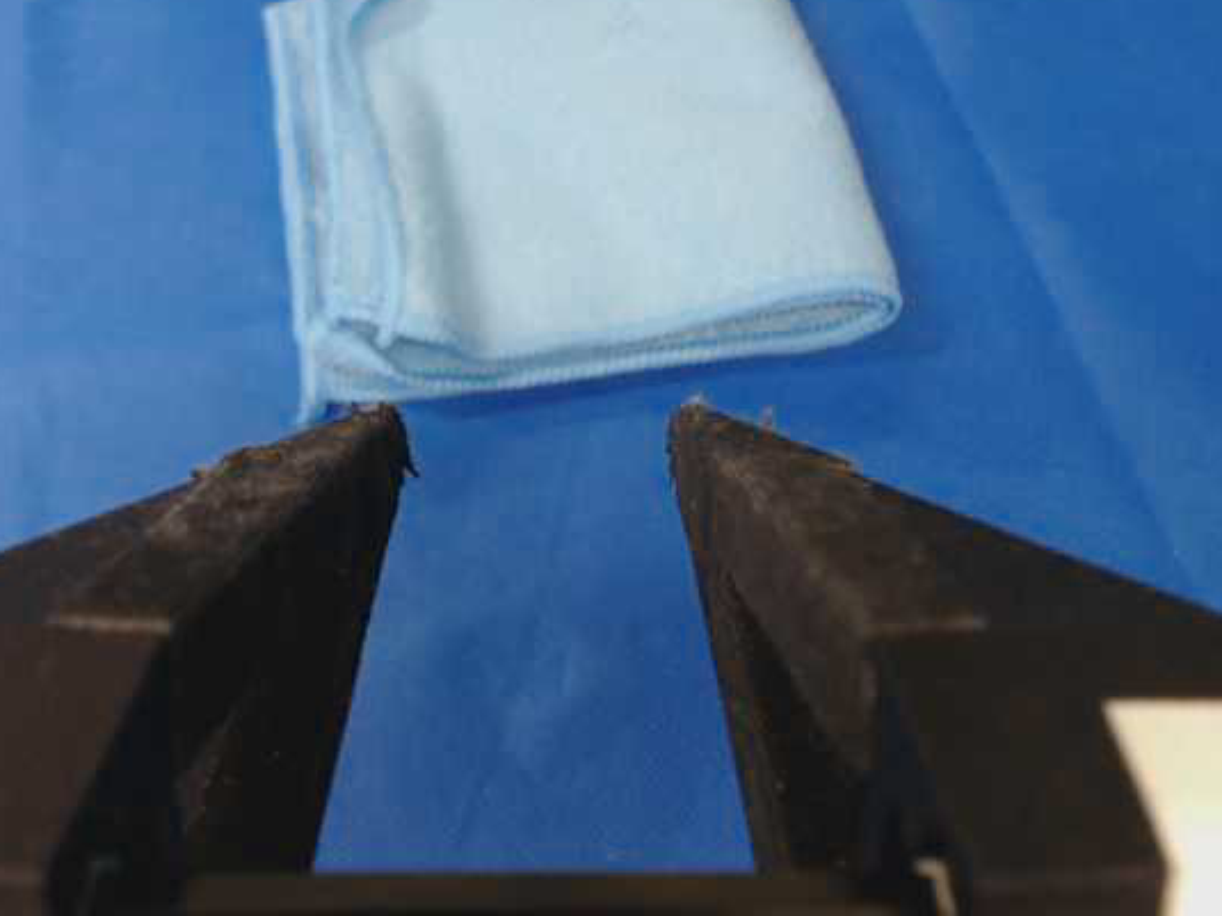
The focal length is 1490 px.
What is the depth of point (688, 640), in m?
0.321
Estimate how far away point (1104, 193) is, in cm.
39.7
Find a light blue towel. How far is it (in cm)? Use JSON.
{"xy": [567, 156], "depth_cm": 38.5}
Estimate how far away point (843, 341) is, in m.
0.362
